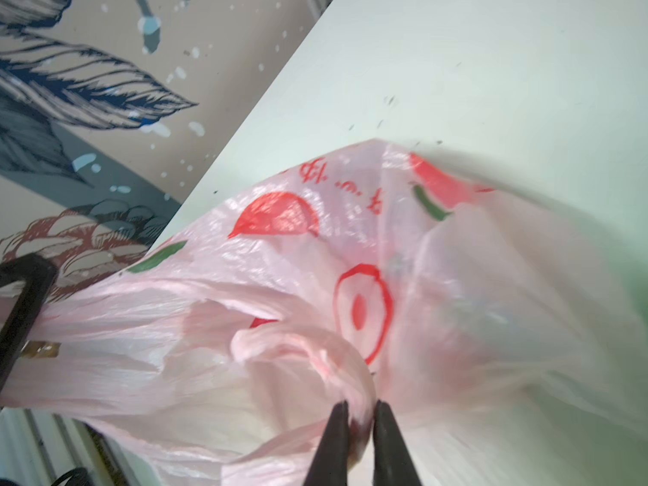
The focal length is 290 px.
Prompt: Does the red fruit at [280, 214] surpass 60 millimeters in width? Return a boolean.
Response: false

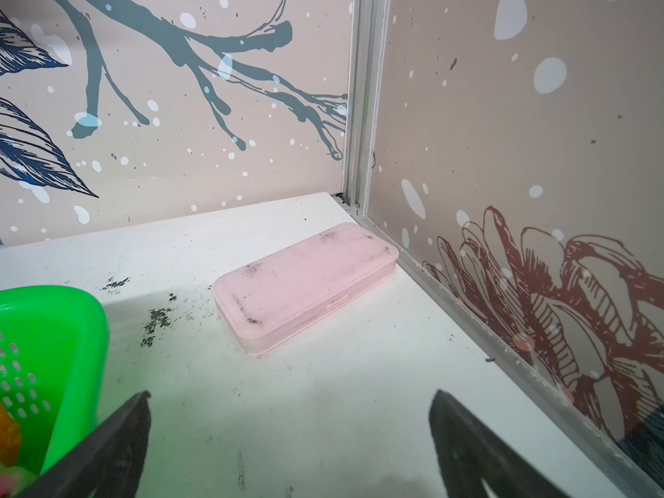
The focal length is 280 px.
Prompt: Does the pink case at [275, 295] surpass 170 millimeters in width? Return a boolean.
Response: false

